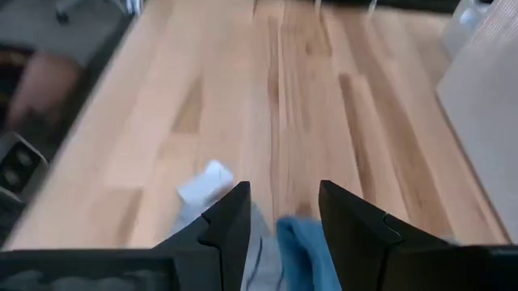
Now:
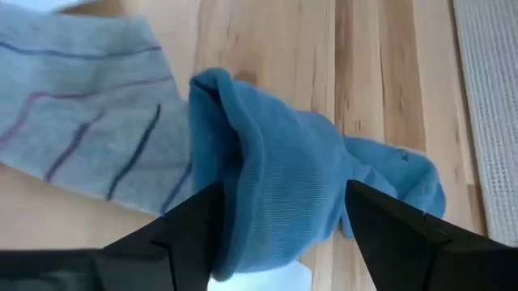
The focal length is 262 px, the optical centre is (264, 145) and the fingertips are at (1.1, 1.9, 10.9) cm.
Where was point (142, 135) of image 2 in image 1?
[257, 258]
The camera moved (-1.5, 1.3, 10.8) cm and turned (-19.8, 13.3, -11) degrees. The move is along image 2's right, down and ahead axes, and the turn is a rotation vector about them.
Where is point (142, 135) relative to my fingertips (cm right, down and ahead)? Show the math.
Same point in image 1: (257, 258)
Lens distortion: small
With the camera's turn undone = (257, 258) rotated by (19.8, -13.3, 11) degrees = (185, 155)
Disparity in x = 185 - 142 = 43 px
Pixels from centre = 185 - 264 = -79 px
Depth = (focal length * move right - pixels from centre * move ahead) / disparity = (262 * (-1.5) - (-79) * 10.8) / 43 = (-393 - (-853.2)) / 43 = 460.2 / 43 = 10.7 cm
Right of the camera = (x - centre x) * depth / focal length = (142 - 264) * 10.7 / 262 = -5.0 cm
Down from the camera = (y - centre y) * depth / focal length = (135 - 145) * 10.7 / 262 = -0.4 cm
From the fingertips = (right, down, depth) - fingertips = (-5.0, -0.4, 10.7) - (1.1, 1.9, 10.9) = (-6.1, -2.3, -0.2) cm
Is that point where the fingertips would close? no
